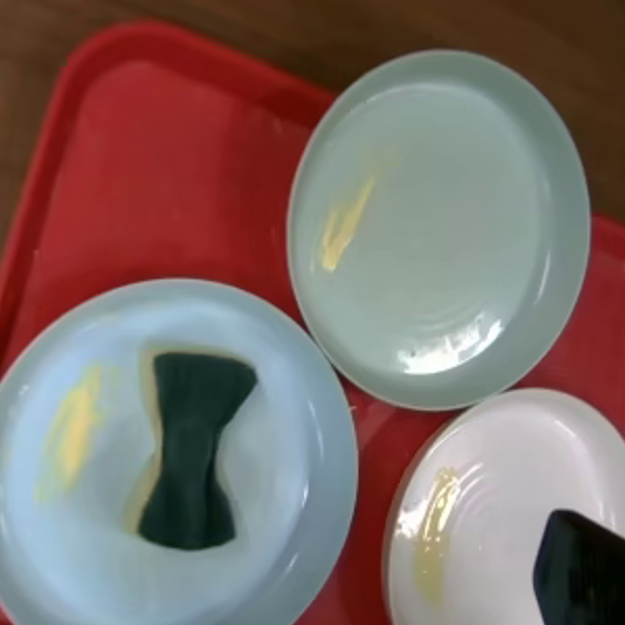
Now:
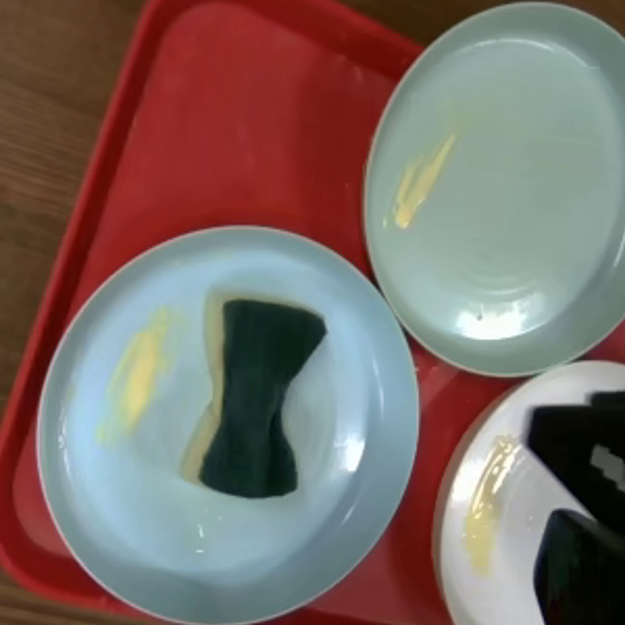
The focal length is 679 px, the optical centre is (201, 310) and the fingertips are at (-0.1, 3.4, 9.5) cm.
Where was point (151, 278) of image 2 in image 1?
[80, 335]
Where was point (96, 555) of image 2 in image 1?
[35, 618]
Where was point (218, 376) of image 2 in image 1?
[156, 428]
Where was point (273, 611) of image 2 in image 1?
out of view
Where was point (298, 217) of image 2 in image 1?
[225, 266]
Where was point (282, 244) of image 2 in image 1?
[210, 294]
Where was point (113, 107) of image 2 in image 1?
[35, 169]
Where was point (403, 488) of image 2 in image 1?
[346, 529]
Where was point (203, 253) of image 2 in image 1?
[131, 307]
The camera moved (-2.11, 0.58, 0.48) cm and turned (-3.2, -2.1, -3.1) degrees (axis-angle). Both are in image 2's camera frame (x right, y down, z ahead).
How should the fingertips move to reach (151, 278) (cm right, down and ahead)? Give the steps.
Match in image 1: (80, 335)
Lens distortion: small
Corrected for the turn = (80, 335) rotated by (3.2, 2.1, 3.1) degrees = (105, 291)
Shift in x = 105 - 151 = -46 px
Pixels from centre = 105 - 201 = -96 px
Depth = (focal length * move right - pixels from centre * move ahead) / shift = (679 * (-2.11) - (-96) * 0.48) / (-46) = (-1432.69 - (-46.08)) / (-46) = -1386.61 / (-46) = 30.1 cm
Right of the camera = (x - centre x) * depth / focal length = (151 - 201) * 30.1 / 679 = -2.2 cm
Down from the camera = (y - centre y) * depth / focal length = (278 - 310) * 30.1 / 679 = -1.4 cm
Offset = (right, down, depth) - fingertips = (-2.2, -1.4, 30.1) - (-0.1, 3.4, 9.5) = (-2.1, -4.8, 20.6) cm
Between the fingers? no
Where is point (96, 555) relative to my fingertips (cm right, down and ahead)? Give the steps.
Match in image 1: (35, 618)
Lens distortion: small
Corrected for the turn = (35, 618) rotated by (3.2, 2.1, 3.1) degrees = (50, 563)
Shift in x = 50 - 96 = -46 px
Pixels from centre = 50 - 201 = -151 px
Depth = (focal length * move right - pixels from centre * move ahead) / shift = (679 * (-2.11) - (-151) * 0.48) / (-46) = (-1432.69 - (-72.48)) / (-46) = -1360.21 / (-46) = 29.6 cm
Right of the camera = (x - centre x) * depth / focal length = (96 - 201) * 29.6 / 679 = -4.6 cm
Down from the camera = (y - centre y) * depth / focal length = (555 - 310) * 29.6 / 679 = 10.7 cm
Offset = (right, down, depth) - fingertips = (-4.6, 10.7, 29.6) - (-0.1, 3.4, 9.5) = (-4.5, 7.3, 20.1) cm
Between the fingers? no
